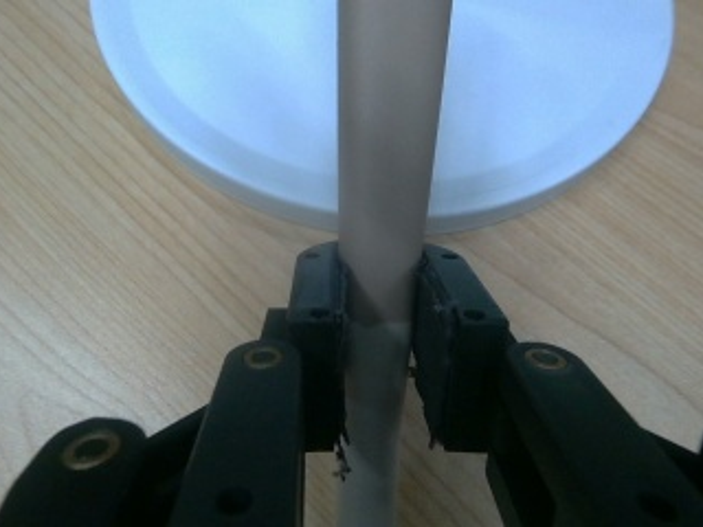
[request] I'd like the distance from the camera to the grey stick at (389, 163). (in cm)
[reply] around 7.7 cm
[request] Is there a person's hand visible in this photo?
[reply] No, there isn't.
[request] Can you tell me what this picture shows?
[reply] A black two-fingered gripper holds a pale rod above a light wood-grain surface, with a round white object behind it.
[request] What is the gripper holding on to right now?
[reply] It is gripping a smooth, pale greyish rod between its two black fingers.
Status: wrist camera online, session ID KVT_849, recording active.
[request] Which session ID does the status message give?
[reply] KVT_849
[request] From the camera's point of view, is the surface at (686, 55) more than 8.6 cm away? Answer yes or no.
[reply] yes
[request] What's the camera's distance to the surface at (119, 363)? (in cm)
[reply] around 13.1 cm
